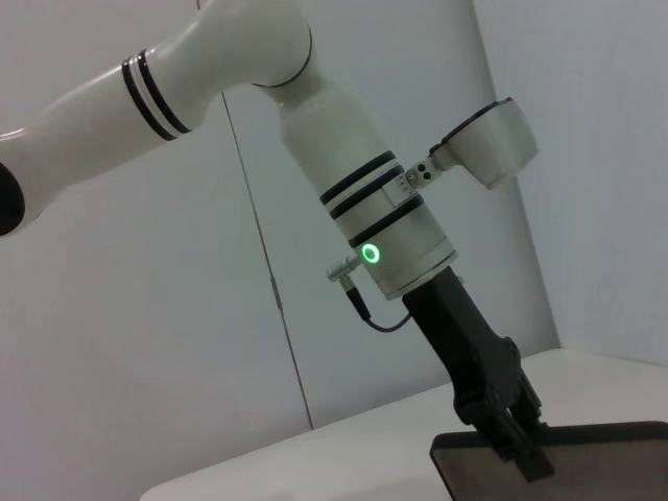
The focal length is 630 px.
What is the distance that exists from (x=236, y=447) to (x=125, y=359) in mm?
174

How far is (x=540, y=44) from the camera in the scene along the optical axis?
74.8cm

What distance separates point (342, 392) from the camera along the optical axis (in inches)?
32.26

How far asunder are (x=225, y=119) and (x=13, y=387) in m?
0.407

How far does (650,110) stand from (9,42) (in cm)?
71.5

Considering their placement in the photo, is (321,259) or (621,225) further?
(321,259)

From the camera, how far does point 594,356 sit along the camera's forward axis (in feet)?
2.617

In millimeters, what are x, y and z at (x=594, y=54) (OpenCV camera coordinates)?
(267, -209, 672)

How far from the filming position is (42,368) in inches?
29.74

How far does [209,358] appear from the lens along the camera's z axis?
789 millimetres

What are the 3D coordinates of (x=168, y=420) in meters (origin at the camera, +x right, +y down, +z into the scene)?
(-0.211, 0.205, 0.779)

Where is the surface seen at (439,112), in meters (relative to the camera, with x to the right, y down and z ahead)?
(0.132, -0.187, 0.845)

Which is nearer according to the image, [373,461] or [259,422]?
[373,461]

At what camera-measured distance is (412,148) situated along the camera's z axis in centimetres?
83.7

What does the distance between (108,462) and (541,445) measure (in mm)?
561

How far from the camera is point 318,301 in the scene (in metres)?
0.814

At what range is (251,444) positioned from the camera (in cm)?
79.7

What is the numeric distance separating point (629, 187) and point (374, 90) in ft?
1.101

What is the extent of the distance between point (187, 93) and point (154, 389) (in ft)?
1.607

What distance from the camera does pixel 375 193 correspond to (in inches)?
15.60

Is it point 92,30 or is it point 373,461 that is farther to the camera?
point 92,30
